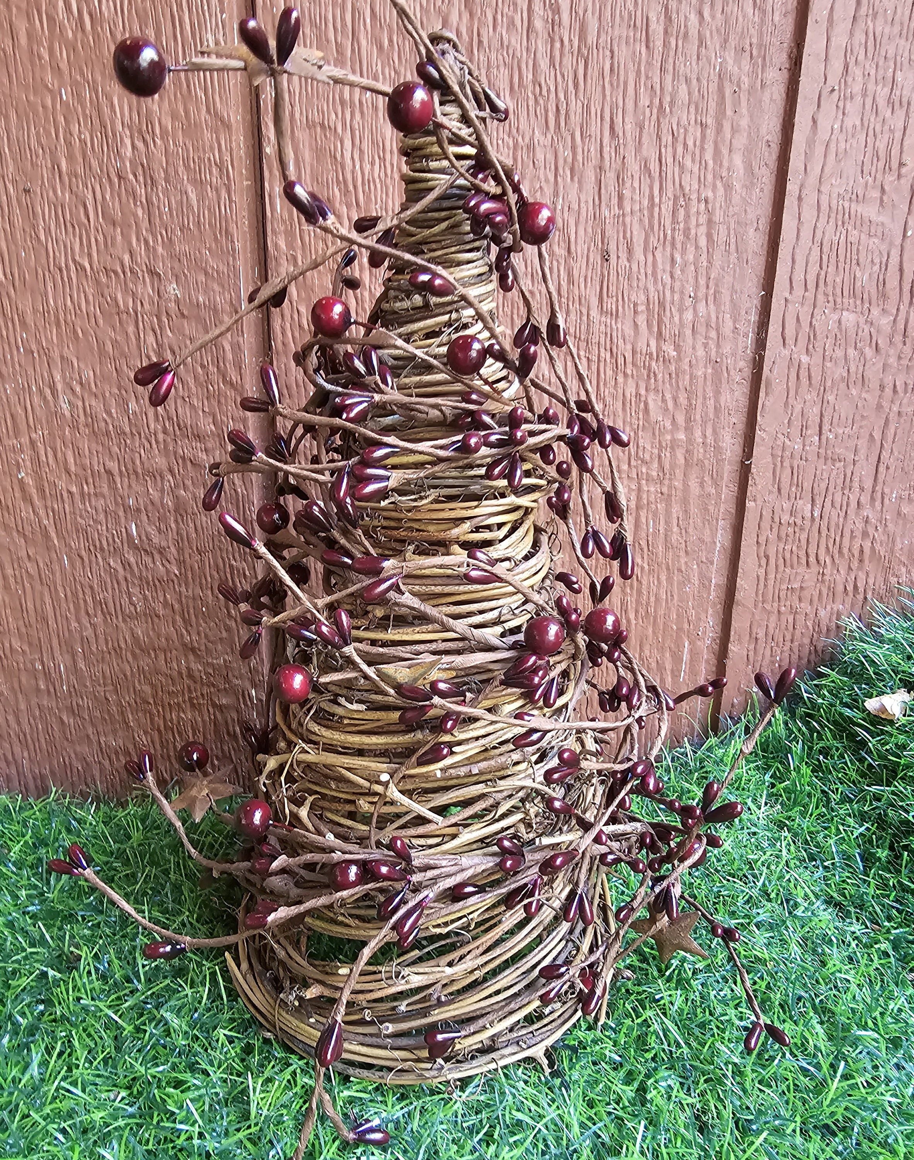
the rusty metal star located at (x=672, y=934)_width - 26 millimetres.
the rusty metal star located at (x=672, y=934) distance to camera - 381 millimetres.
